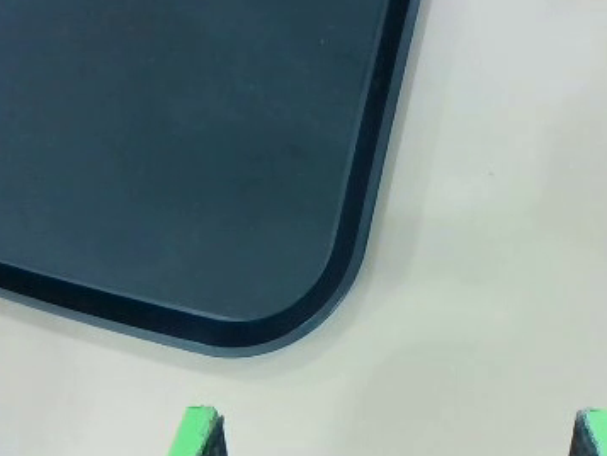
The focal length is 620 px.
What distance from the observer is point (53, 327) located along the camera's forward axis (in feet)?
0.952

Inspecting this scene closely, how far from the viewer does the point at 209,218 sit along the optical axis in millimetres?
279

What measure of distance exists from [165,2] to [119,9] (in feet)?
0.082

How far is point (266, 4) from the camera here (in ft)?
0.924

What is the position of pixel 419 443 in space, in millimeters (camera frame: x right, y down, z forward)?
(52, 100, 270)

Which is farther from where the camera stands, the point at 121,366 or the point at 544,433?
the point at 121,366

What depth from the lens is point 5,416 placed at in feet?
0.959

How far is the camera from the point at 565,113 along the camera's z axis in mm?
269

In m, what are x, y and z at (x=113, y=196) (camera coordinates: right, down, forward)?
(-0.092, -0.015, 0.285)

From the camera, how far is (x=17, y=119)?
294 mm

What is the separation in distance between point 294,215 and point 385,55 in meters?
0.084

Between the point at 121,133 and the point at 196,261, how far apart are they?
0.236ft

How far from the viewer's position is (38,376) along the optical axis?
291mm

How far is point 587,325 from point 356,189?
126 mm

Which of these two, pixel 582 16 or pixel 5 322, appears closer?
pixel 582 16

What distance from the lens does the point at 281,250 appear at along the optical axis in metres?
0.275
